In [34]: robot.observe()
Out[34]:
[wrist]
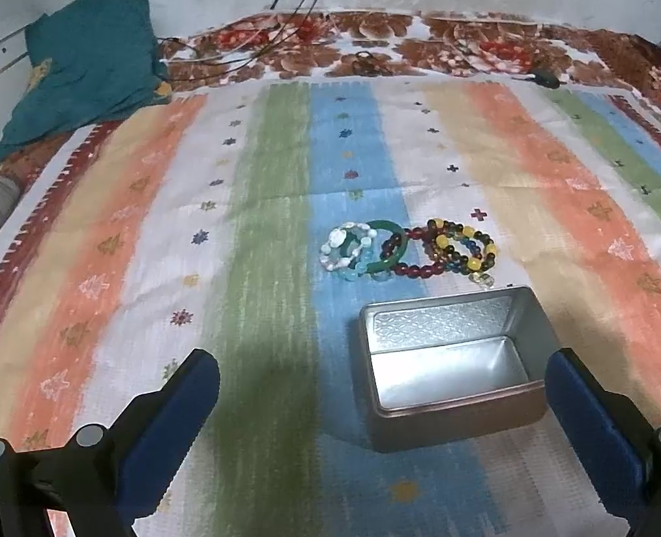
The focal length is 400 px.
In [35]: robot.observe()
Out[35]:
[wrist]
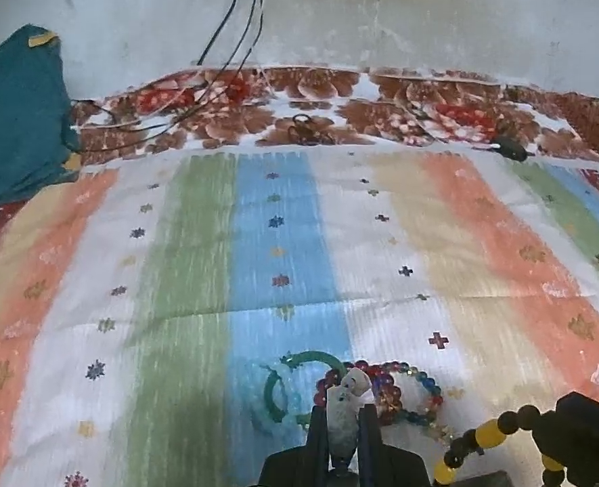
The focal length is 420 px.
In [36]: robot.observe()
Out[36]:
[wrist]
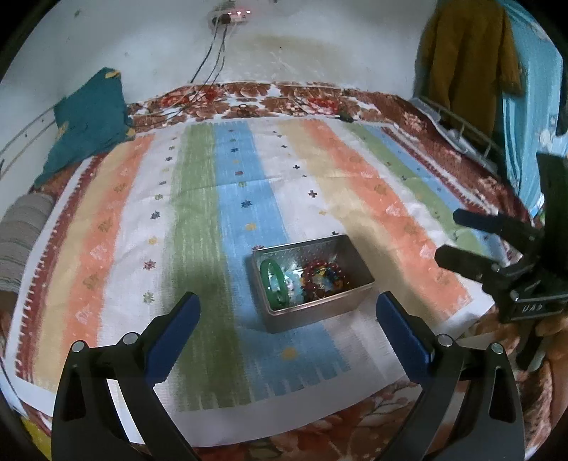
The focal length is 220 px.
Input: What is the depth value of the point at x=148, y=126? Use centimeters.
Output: About 65.7 cm
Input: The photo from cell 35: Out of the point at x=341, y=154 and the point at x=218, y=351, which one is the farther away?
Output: The point at x=341, y=154
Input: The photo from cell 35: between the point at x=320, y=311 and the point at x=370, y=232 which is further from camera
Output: The point at x=370, y=232
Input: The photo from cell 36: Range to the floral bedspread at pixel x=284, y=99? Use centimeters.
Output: About 85.4 cm
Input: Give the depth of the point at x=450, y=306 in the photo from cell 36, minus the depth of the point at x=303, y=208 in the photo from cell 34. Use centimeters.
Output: -18.7 cm
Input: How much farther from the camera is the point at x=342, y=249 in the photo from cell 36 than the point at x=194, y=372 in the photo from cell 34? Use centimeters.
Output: 22.2 cm
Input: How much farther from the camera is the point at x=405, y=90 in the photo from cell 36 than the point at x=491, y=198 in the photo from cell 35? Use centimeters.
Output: 41.0 cm
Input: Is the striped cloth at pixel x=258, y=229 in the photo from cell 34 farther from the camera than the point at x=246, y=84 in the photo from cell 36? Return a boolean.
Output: False
